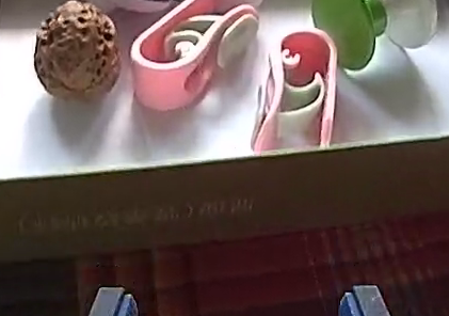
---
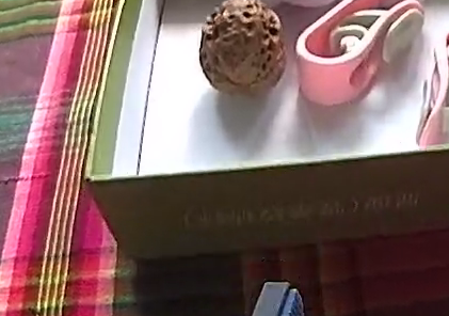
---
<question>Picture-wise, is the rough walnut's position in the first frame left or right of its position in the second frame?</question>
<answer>Left</answer>
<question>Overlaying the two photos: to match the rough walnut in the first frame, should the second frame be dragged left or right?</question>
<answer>Left</answer>
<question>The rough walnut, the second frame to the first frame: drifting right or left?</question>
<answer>Left</answer>
